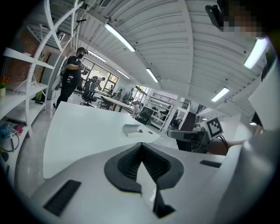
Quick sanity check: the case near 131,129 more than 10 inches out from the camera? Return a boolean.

True

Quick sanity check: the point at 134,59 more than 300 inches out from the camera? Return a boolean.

False

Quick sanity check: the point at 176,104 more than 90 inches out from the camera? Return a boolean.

True

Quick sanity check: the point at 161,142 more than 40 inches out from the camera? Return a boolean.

True

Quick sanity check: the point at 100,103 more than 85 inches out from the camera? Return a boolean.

True

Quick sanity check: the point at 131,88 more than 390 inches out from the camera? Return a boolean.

False

